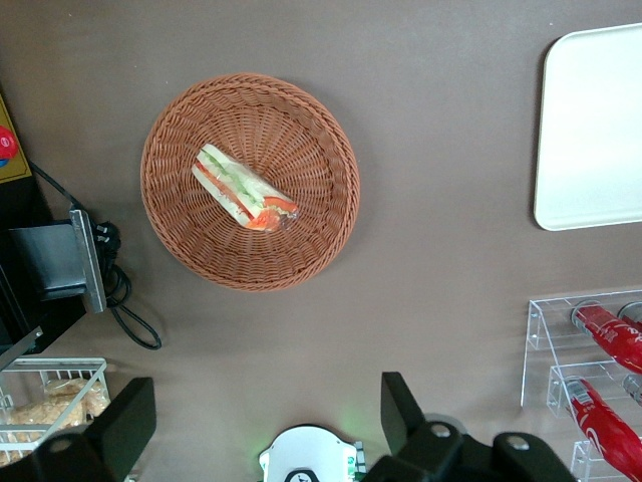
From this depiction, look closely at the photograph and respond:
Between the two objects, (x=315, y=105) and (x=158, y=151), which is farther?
(x=158, y=151)

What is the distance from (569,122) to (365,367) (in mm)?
489

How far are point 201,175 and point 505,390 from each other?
0.630 meters

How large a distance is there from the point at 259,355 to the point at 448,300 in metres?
0.335

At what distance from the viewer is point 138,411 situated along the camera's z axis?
0.423 feet

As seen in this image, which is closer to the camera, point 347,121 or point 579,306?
point 347,121

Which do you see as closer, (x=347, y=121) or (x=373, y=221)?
(x=347, y=121)

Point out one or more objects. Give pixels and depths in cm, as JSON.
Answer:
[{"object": "sandwich", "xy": [244, 189], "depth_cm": 48.7}, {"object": "cream tray", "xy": [591, 132], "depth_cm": 53.8}, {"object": "round reddish-brown wicker basket", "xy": [301, 264], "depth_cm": 57.3}]

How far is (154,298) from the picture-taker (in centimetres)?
64.1

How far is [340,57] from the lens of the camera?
1.678ft

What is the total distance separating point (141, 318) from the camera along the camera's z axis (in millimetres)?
654

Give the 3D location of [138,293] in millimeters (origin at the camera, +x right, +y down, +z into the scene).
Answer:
(-304, 78, 638)

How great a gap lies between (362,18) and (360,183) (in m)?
0.212

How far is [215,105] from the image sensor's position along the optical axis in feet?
1.689

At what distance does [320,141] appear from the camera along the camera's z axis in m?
0.529

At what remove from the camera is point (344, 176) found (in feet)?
1.725

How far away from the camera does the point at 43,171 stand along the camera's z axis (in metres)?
0.567

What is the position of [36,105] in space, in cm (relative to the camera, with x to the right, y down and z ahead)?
(-39.8, -19.5, 53.7)
